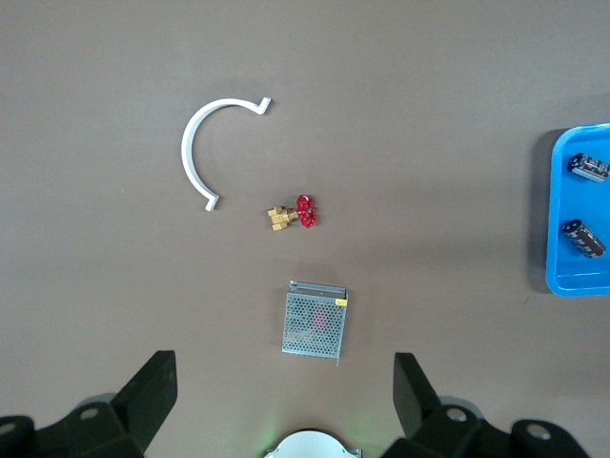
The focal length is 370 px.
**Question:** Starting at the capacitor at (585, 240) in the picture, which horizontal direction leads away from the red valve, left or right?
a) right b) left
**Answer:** a)

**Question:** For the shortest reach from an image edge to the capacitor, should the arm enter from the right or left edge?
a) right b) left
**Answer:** a)

